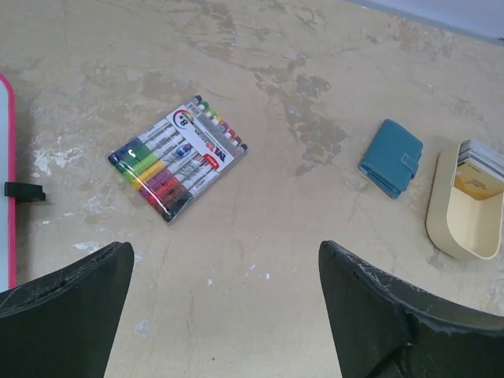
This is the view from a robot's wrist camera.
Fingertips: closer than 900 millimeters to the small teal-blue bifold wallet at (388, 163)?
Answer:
yes
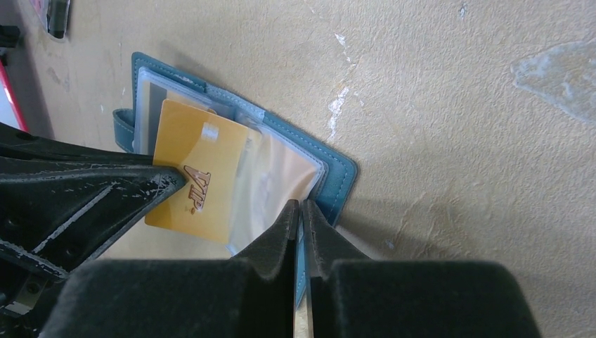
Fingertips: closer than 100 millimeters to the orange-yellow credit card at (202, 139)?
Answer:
yes
